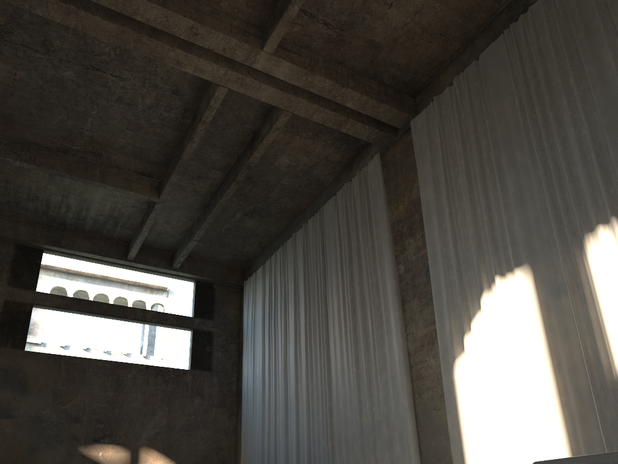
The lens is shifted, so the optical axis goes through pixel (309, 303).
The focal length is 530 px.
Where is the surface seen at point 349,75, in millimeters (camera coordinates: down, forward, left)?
(-4561, 10593, -814)

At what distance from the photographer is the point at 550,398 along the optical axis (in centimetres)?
717

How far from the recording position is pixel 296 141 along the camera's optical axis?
495 inches

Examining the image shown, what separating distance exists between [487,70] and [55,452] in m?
13.6

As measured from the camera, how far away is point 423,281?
33.2ft

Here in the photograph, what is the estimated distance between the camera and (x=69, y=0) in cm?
865

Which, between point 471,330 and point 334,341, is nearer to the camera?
point 471,330

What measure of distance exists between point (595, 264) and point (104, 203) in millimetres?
12459

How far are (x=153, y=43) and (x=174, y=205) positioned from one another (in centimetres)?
598

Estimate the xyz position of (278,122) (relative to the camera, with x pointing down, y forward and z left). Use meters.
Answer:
(-3.83, 11.22, 0.64)

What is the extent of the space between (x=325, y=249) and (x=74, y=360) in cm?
788

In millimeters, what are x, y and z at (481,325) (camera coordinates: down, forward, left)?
(355, 8513, -2775)

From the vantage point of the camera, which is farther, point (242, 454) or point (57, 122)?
point (242, 454)

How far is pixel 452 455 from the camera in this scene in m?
8.51

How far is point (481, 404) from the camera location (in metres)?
8.20

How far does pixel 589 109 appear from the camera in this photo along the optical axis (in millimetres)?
7470

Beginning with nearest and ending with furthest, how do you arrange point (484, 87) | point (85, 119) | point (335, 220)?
point (484, 87)
point (85, 119)
point (335, 220)

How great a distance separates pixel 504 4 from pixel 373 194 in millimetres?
4286

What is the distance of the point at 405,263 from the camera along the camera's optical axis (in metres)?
10.7

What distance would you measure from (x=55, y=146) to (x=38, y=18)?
3.58 metres

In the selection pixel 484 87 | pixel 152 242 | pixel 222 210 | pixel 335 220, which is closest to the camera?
pixel 484 87

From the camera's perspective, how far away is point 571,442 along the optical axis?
22.3 ft
